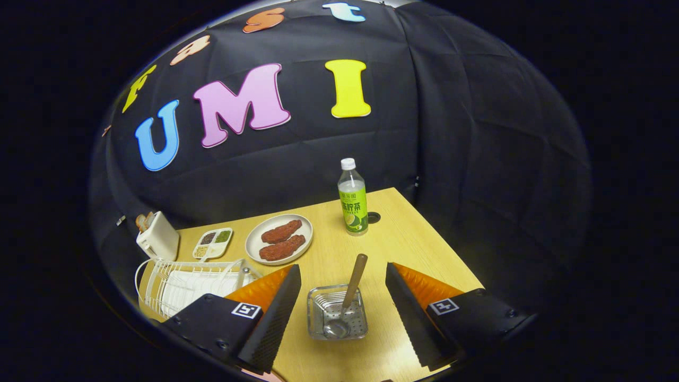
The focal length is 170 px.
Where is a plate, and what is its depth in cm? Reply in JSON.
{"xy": [256, 244], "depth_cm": 42.7}
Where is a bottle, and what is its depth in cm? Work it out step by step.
Position in the image: (353, 198)
Edge pixels: (340, 198), (366, 194)
Size in pixels = √((366 − 340)² + (198 − 194)²) = 26 px
True size ≈ 5.5 cm
Depth = focal length × true size ÷ size in pixels = 170 × 5.5 ÷ 26 = 36.0 cm
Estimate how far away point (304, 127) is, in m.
0.564
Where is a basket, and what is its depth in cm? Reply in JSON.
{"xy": [334, 312], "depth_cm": 22.1}
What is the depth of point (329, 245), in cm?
40.3
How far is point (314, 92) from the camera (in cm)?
50.7
